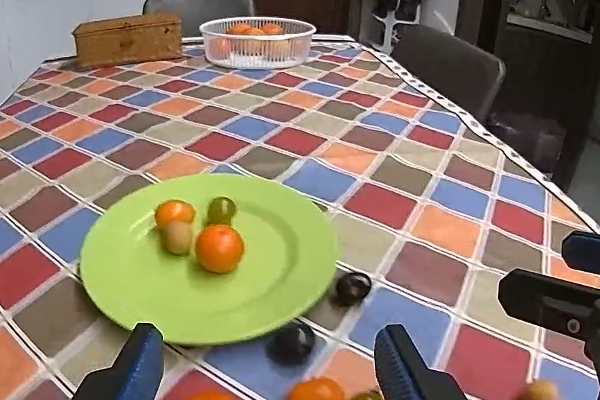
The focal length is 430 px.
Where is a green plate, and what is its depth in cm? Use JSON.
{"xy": [287, 266], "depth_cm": 34.7}
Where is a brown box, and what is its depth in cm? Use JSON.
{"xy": [140, 38], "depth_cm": 86.1}
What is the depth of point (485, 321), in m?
0.307
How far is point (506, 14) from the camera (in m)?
1.610
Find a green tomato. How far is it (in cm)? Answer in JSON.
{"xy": [222, 210], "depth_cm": 38.1}
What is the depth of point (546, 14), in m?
2.149
